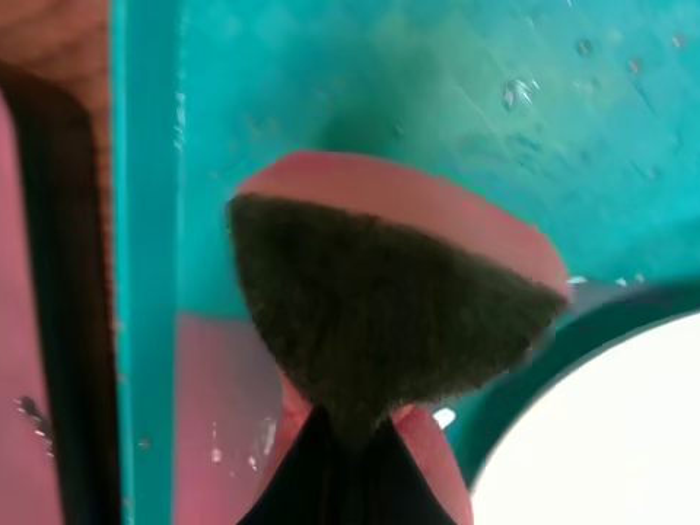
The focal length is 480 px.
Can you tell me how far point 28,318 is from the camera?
0.578 ft

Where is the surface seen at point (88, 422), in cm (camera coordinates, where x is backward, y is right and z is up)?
(-15.7, -8.8, -5.4)

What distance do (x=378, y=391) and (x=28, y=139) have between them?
0.374ft

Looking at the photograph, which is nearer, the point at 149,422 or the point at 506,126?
the point at 506,126

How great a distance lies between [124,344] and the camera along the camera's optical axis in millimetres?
159

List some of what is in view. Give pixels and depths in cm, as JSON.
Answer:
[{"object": "plate", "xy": [668, 423], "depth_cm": 15.5}]

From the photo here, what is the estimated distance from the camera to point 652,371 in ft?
0.491

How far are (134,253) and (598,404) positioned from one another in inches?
6.24

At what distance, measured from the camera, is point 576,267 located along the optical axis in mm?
152

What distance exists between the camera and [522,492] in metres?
0.161

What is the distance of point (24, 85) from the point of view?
0.418 feet

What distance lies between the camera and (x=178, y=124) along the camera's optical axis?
0.506 ft

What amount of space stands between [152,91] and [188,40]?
0.020 metres

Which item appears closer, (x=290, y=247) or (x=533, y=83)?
(x=290, y=247)

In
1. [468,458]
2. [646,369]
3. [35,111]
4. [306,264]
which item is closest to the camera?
[306,264]

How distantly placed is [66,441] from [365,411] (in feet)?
0.384

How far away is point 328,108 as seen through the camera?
0.149m

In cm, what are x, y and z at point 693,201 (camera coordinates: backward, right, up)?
(-14.4, 10.5, 1.8)
